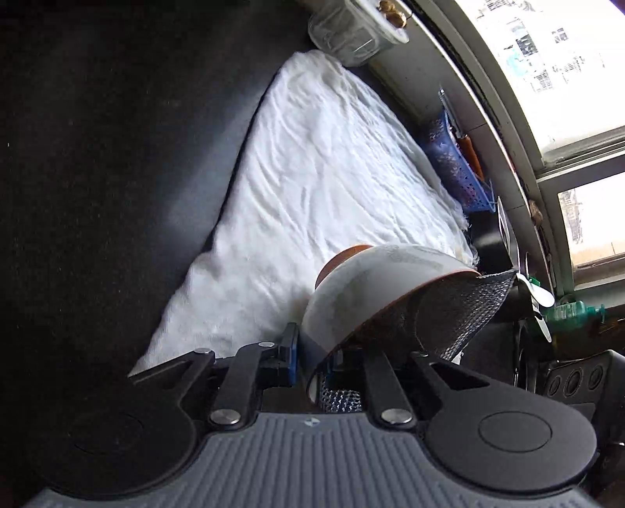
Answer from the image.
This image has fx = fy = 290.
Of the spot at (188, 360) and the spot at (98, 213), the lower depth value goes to the spot at (188, 360).
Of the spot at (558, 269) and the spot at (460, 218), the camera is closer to the spot at (460, 218).
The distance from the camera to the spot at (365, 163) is 0.255 m.
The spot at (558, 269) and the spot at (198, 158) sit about 0.897 m from each other.
